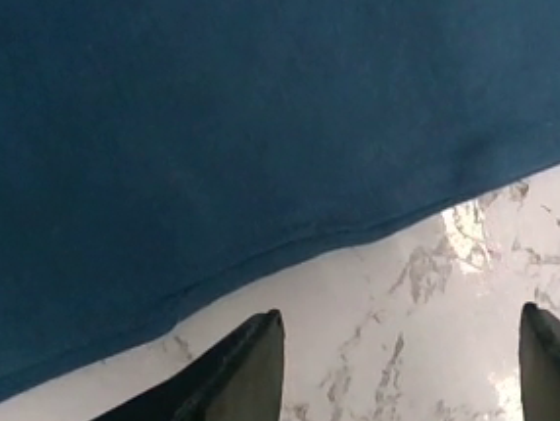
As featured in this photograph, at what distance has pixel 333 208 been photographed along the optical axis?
6.56 inches

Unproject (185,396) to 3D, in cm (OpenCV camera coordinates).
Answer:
(-1.2, 2.4, 10.2)

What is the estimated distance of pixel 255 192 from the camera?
162 mm

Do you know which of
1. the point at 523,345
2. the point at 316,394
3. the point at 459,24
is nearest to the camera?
the point at 523,345

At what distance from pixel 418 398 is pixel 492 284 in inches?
1.37

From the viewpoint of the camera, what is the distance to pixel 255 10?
0.150 meters

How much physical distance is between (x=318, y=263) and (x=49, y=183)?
5.7cm

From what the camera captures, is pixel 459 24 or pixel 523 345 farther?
pixel 459 24

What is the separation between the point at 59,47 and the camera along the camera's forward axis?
0.145 metres

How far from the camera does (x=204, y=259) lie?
6.45 inches

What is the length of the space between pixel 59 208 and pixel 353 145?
0.059m

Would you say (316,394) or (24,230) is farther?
(316,394)

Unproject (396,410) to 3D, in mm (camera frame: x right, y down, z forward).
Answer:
(30, 51, 191)

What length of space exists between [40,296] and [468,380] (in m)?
0.105

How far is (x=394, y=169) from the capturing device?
16.7 cm

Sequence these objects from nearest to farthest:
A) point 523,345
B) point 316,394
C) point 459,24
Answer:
point 523,345
point 459,24
point 316,394

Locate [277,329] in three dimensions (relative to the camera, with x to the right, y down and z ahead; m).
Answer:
(0.000, 0.021, 0.139)

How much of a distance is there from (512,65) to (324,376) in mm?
84

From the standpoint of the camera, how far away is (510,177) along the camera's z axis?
0.567ft

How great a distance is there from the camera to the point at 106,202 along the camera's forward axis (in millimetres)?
156

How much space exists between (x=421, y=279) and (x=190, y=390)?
90 mm

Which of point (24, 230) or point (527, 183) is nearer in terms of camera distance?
point (24, 230)

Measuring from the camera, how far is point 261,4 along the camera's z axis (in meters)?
0.150
